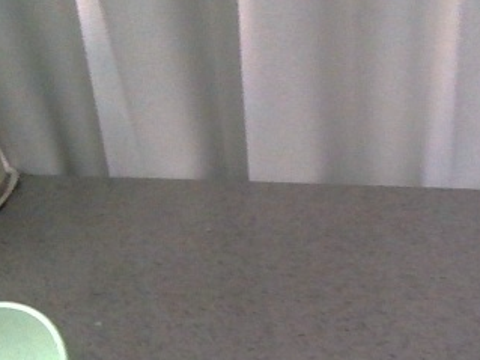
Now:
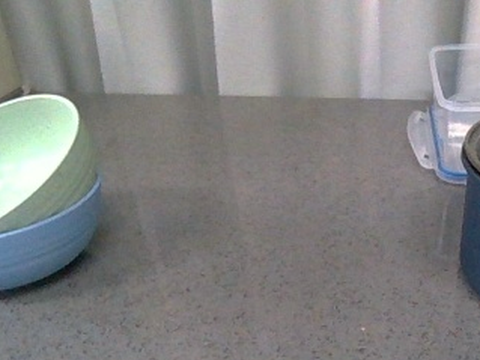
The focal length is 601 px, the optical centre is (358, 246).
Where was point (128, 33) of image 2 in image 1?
[138, 111]
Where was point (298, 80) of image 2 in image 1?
[346, 164]
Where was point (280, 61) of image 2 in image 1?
[325, 142]
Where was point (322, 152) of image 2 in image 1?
[393, 294]
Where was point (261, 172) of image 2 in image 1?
[317, 334]
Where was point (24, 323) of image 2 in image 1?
out of view
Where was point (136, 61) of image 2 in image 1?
[147, 142]
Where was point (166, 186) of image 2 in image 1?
out of view
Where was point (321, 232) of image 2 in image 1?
out of view
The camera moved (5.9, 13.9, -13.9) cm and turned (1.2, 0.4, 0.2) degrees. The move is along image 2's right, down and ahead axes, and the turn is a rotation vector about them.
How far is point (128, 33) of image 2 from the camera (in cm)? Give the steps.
Match in image 1: (138, 111)
Lens distortion: small
With the camera's turn undone = (138, 111) rotated by (-1.2, -0.4, -0.2) degrees = (134, 125)
Parallax in y = 125 - 33 = 92 px
Pixels from centre = 125 - 246 = -121 px
Depth = (focal length * move down - pixels from centre * move ahead) / parallax = (601 * 13.9 - (-121) * (-13.9)) / 92 = (8353.9 - 1681.9) / 92 = 6672 / 92 = 72.5 cm
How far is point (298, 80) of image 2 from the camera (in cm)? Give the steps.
Match in image 1: (346, 164)
Lens distortion: small
With the camera's turn undone = (346, 164) rotated by (-1.2, -0.4, -0.2) degrees = (342, 177)
Parallax in y = 177 - 80 = 97 px
Pixels from centre = 177 - 246 = -69 px
Depth = (focal length * move down - pixels from centre * move ahead) / parallax = (601 * 13.9 - (-69) * (-13.9)) / 97 = (8353.9 - 959.1) / 97 = 7394.8 / 97 = 76.2 cm
